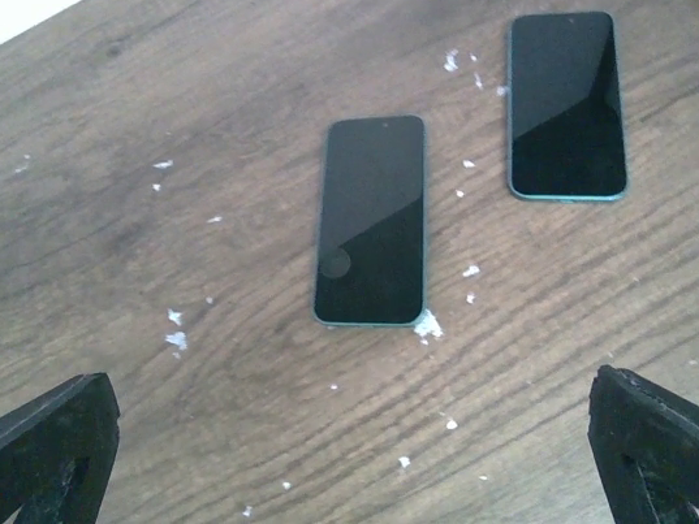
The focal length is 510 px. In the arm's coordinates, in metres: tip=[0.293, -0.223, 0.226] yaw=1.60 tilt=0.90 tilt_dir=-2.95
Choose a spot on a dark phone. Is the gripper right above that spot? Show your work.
Dark phone: at (371, 234)
Spot straight below the gripper: (428, 442)
Offset right in the picture ≈ -0.027 m
Offset up in the picture ≈ 0.124 m
Picture right, in the arm's axes = (cos(yaw), sin(yaw)) = (cos(1.60), sin(1.60)) = (-0.029, 1.000)
Picture up, in the arm's axes = (-sin(yaw), cos(yaw)) = (-1.000, -0.029)
Move = offset right × picture right + offset up × picture up = -0.027 × (-0.029, 1.000) + 0.124 × (-1.000, -0.029) = (-0.123, -0.031) m
Target = tip + move = (0.293, -0.223) + (-0.123, -0.031) = (0.170, -0.254) m
Length of the move = √((-0.123)² + (-0.031)²) = 0.127 m
Lined up (within 0.02 m)? 0.127 ≥ 0.02, so no
